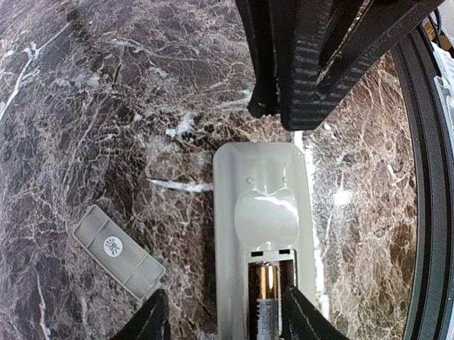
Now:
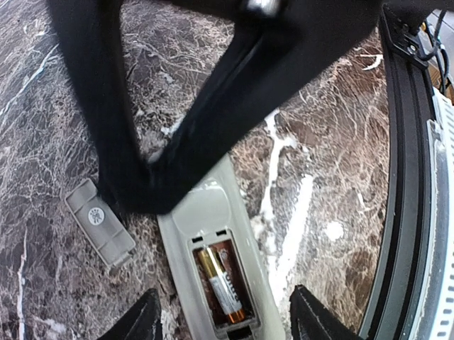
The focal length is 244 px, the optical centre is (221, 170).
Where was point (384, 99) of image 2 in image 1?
[390, 61]
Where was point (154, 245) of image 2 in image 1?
[186, 266]
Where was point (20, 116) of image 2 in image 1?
[4, 148]
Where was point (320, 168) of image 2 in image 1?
[346, 145]
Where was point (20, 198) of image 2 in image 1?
[22, 241]
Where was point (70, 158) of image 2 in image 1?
[68, 185]
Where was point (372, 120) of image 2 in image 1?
[384, 85]
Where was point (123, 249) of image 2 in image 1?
[153, 278]
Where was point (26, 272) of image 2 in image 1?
[49, 321]
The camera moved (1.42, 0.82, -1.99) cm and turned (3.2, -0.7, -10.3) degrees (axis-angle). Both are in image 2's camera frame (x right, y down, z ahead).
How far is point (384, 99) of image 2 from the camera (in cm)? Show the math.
Match in image 1: (390, 61)
Lens distortion: too large to triangulate
Depth by eye ≈ 19.5 cm
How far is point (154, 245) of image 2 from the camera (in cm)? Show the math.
Match in image 1: (186, 266)
Lens distortion: too large to triangulate
Depth by eye ≈ 13.7 cm
